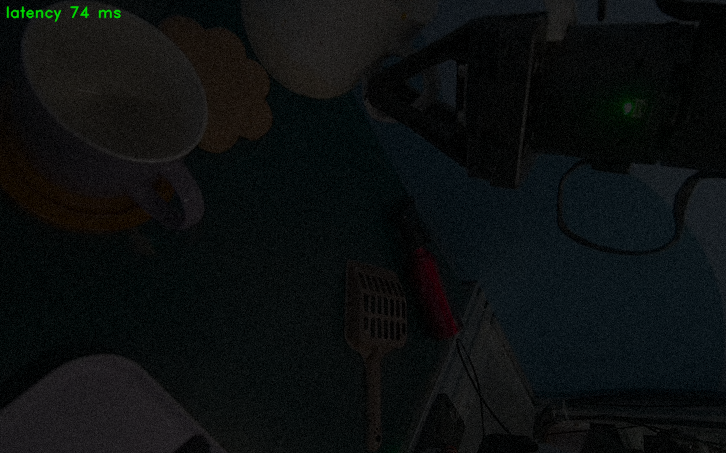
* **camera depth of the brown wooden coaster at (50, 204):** 25.7 cm.
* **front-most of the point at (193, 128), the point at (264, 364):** The point at (193, 128).
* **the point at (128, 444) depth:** 25.5 cm.
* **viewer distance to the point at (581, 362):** 61.5 cm.
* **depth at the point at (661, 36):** 13.8 cm.
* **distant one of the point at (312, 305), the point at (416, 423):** The point at (416, 423).
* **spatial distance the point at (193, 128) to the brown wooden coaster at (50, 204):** 10.2 cm.
